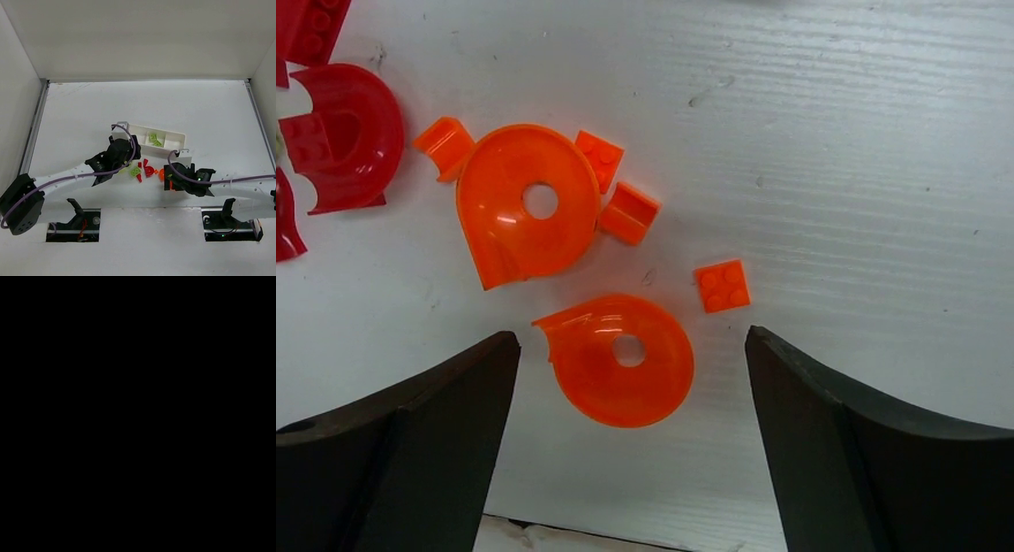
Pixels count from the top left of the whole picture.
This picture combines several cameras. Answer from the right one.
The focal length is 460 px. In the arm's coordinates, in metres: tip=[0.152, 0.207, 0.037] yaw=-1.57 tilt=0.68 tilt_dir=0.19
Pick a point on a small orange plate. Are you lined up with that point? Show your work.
Small orange plate: pixel (723, 287)
Spot straight below the gripper: (637, 326)
Gap right in the picture ~ 0.030 m
Gap up in the picture ~ 0.015 m
Picture right, in the arm's axes = (cos(yaw), sin(yaw)) = (cos(-1.57), sin(-1.57)) = (0.001, -1.000)
Picture up, in the arm's axes = (-sin(yaw), cos(yaw)) = (1.000, 0.001)
Move = gap right * picture right + gap up * picture up = 0.030 * (0.001, -1.000) + 0.015 * (1.000, 0.001) = (0.015, -0.030) m
New position = tip + move = (0.152, 0.207) + (0.015, -0.030) = (0.167, 0.177) m
Length of the move = sqrt(0.015**2 + (-0.030)**2) = 0.034 m
Lined up (within 0.02 m)? 0.034 >= 0.02, so no
